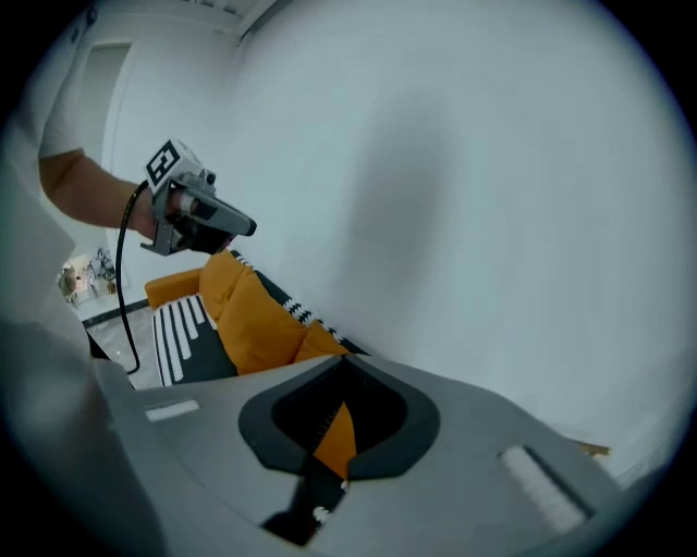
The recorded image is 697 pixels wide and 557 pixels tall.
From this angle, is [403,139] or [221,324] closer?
[403,139]

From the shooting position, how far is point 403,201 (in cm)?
37.1

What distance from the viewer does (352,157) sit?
1.343 feet

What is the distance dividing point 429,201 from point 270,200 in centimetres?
66.7

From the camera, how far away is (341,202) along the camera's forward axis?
47.3 cm

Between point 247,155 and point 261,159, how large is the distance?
0.614 feet

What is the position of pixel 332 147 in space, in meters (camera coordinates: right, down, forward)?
(-0.046, -0.406, 0.433)

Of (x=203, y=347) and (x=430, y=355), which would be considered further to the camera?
(x=203, y=347)

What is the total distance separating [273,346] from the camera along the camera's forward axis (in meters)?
0.547

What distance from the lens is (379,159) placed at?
0.370 m

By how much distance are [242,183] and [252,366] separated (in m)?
0.968

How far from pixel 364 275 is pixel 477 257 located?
11.92 inches

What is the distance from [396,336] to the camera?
0.475 metres

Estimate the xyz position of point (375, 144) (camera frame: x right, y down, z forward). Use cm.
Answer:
(7.3, -35.3, 36.2)

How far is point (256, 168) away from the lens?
0.689 m

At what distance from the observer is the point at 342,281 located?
548mm

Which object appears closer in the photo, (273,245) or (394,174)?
(394,174)

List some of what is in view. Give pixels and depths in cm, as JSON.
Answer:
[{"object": "cushion", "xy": [261, 323], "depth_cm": 57.8}]
